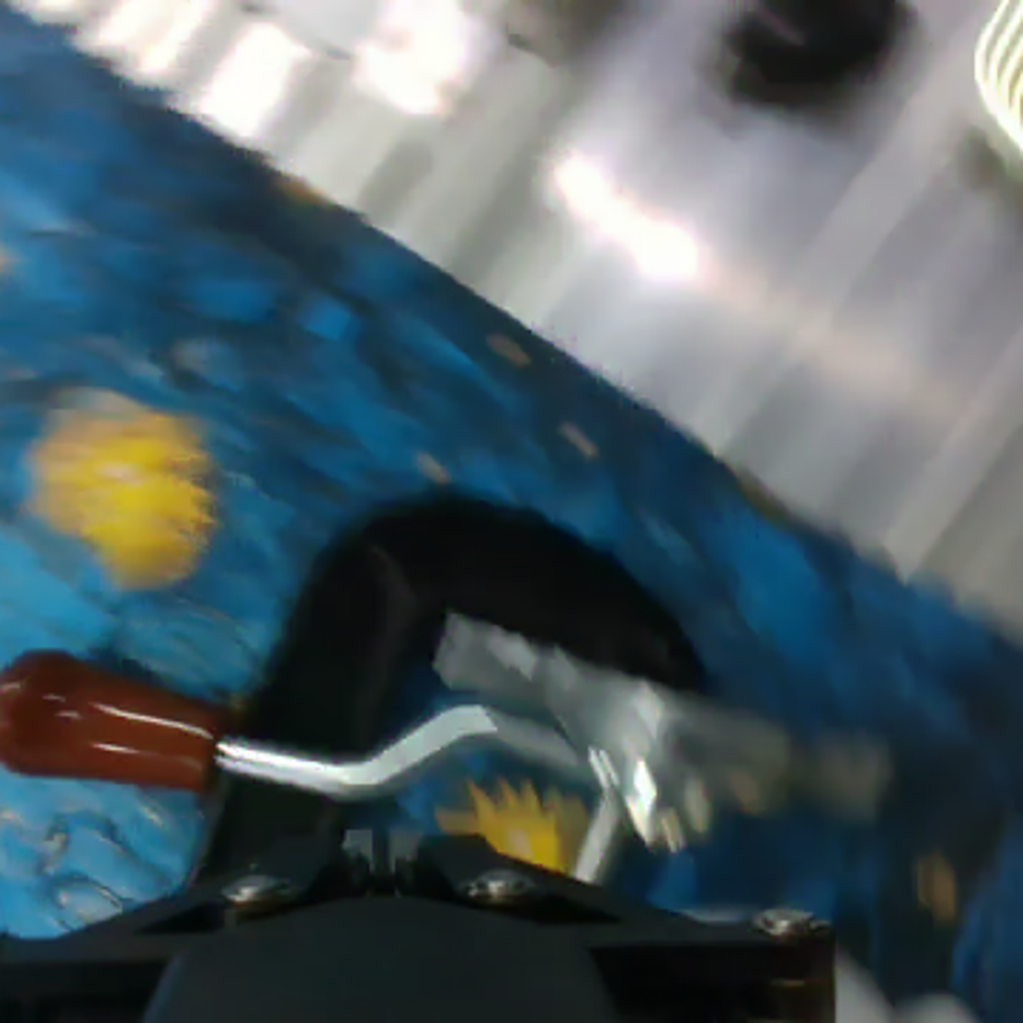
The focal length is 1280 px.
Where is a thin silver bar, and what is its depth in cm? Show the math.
Position in the image: (467, 728)
Endpoints: (226, 771), (566, 740)
Size in the image = √((566 − 226)² + (771 − 740)²) = 341 px
Real size ≈ 11.1 cm
Distance from the camera = focal length × real size ÷ size in the image = 1280 × 11.1 ÷ 341 = 41.7 cm
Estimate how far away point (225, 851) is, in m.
0.428
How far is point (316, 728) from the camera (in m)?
0.430
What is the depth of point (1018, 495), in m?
0.438
